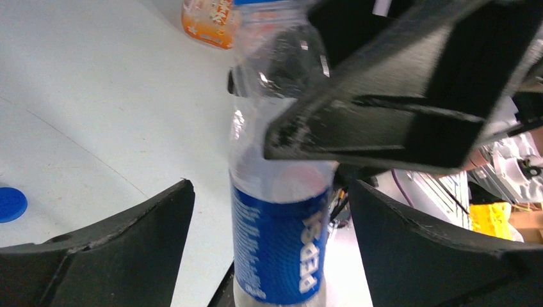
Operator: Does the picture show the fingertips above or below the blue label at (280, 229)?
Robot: above
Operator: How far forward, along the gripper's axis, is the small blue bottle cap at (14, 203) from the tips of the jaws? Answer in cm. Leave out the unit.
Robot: 4
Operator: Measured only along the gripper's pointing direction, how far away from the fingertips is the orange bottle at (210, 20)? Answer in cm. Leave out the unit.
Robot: 35
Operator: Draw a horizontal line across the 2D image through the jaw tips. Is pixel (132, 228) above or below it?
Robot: below
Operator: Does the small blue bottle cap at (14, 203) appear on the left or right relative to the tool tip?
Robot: left
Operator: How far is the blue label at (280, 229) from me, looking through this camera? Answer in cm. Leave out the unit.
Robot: 11
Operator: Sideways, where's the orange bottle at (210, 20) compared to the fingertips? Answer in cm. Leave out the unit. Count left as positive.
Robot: 9
